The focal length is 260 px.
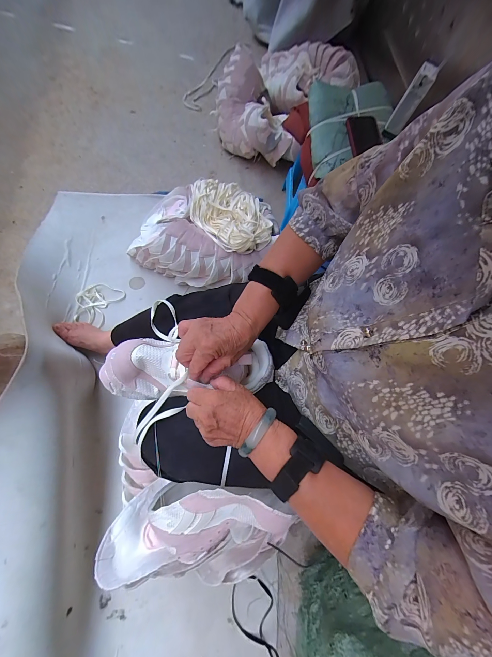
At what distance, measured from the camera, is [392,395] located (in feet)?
0.668

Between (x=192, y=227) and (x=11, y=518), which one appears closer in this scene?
(x=11, y=518)

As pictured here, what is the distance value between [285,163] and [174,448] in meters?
1.077

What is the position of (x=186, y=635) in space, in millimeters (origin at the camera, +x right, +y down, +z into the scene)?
(-139, 720, 605)

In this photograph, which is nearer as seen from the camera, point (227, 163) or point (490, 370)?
point (490, 370)

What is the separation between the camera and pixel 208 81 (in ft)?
4.142

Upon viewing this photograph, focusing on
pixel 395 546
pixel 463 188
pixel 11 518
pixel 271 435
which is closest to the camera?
pixel 463 188

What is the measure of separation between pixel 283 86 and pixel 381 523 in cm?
138.3

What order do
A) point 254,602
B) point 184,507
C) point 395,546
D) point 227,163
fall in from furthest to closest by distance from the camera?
point 227,163 → point 254,602 → point 184,507 → point 395,546

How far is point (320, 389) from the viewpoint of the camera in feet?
0.943

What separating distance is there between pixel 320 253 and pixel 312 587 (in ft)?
2.138

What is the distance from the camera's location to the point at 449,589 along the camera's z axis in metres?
0.185

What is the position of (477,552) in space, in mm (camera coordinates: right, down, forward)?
(147, 142, 164)

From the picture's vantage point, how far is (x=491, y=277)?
0.159 m

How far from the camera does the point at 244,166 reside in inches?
42.07

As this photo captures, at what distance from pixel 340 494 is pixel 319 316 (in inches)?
7.07

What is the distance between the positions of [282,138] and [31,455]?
1209mm

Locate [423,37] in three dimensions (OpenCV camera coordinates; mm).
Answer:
(680, -1117, 990)

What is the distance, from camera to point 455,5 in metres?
0.879

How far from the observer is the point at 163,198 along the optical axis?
93.9cm

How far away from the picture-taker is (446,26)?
0.905 m

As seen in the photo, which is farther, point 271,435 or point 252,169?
point 252,169

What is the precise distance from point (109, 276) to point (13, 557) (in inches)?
28.04
